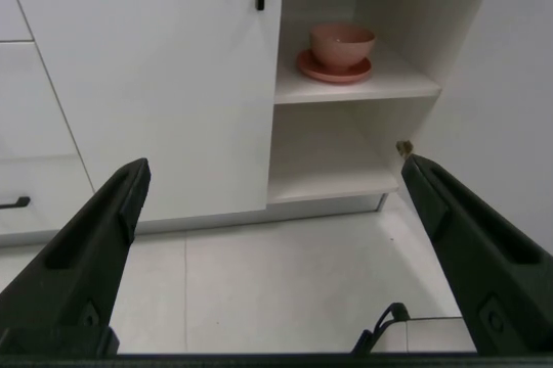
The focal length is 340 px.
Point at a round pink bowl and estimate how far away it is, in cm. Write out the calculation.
Location: (343, 52)
Opposite edges: (311, 46), (373, 46)
Apparent size = 373 − 311 = 62 px
Actual size ≈ 13.0 cm
Depth = focal length × actual size / apparent size = 340 × 13.0 / 62 = 71.3 cm
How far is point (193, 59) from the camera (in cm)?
58.2
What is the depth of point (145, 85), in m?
0.595
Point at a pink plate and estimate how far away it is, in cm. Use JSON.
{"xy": [311, 67], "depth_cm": 73.8}
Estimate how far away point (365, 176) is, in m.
0.936
